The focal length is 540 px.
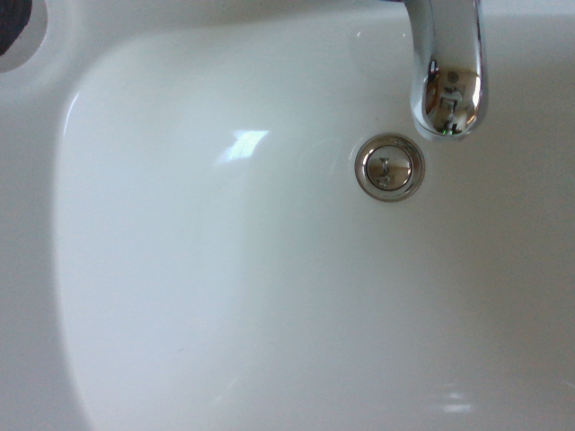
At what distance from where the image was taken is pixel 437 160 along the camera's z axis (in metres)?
0.419

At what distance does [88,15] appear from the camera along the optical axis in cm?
31.5
